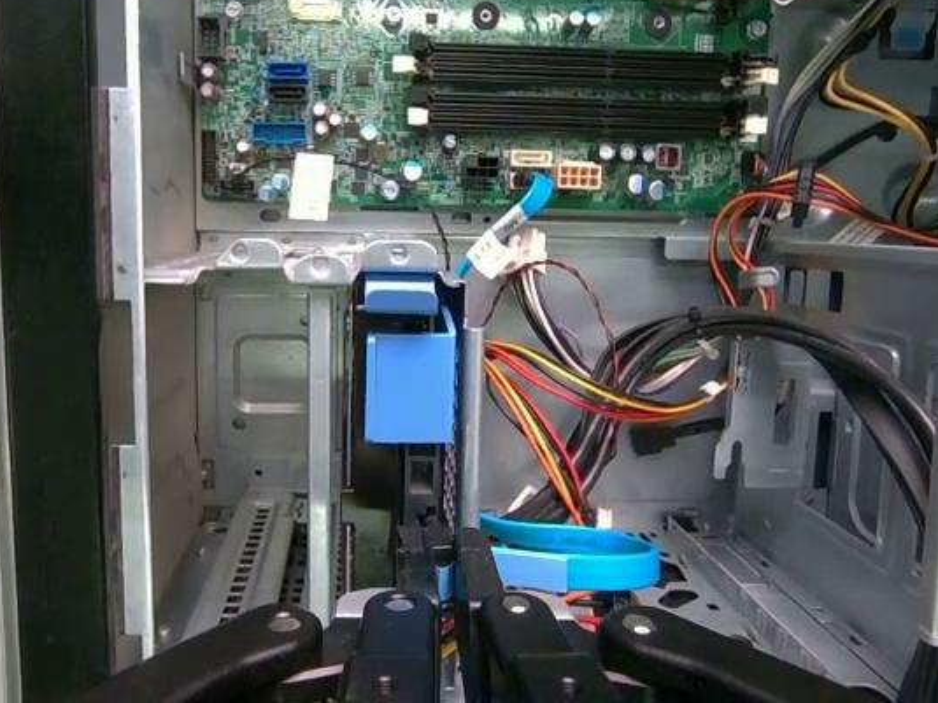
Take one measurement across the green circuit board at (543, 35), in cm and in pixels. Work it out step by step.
Real size ≈ 24.2 cm
Edges: (200, 30), (766, 39)
Apparent size = sqrt((766 - 200)^2 + (39 - 30)^2) = 566 px
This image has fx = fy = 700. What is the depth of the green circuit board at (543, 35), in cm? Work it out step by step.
Distance from the camera = focal length * real size / apparent size = 700 * 24.2 / 566 = 29.9 cm
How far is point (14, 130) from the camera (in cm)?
13.7
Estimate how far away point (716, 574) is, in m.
0.279
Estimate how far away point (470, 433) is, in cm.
17.5
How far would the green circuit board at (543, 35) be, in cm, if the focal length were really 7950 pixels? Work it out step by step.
Distance from the camera = focal length * real size / apparent size = 7950 * 24.2 / 566 = 339.9 cm
